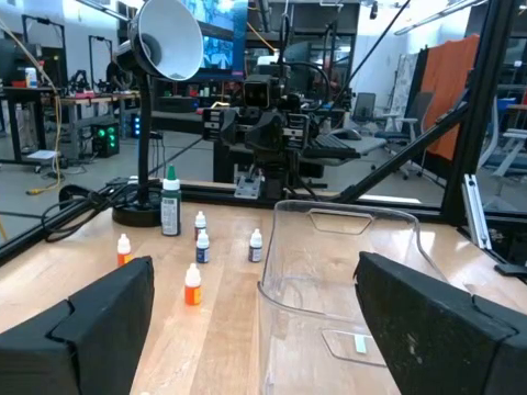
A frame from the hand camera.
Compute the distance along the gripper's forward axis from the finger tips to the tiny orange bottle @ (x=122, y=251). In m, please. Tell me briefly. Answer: Approx. 0.329 meters.
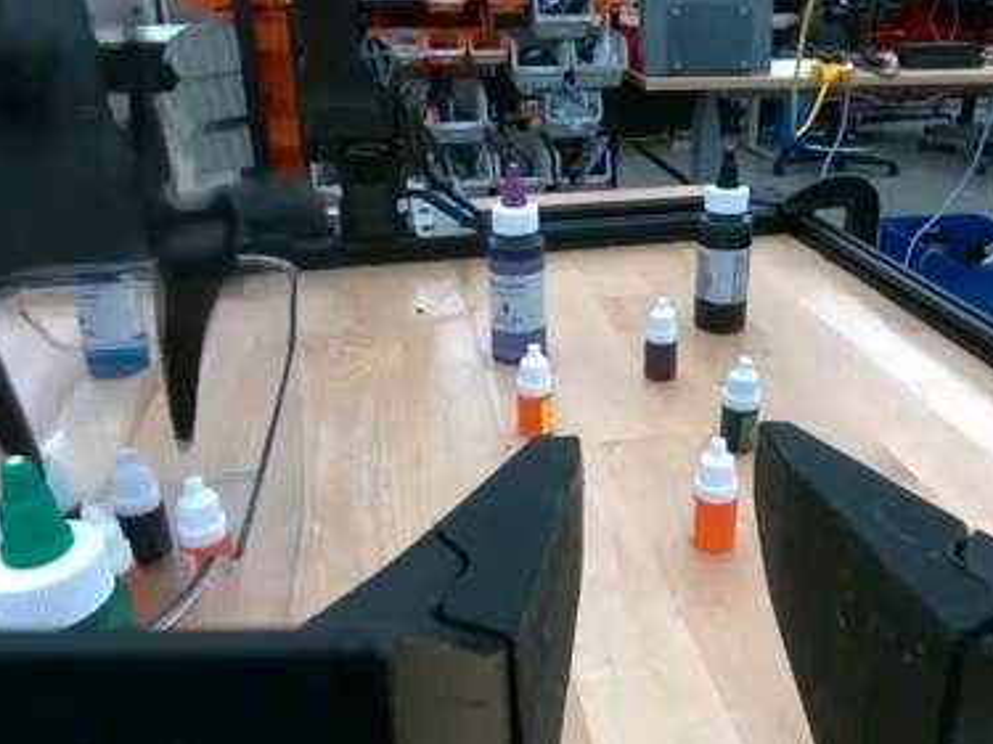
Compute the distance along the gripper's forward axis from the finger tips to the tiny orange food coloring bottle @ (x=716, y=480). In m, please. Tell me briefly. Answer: Approx. 0.209 meters.
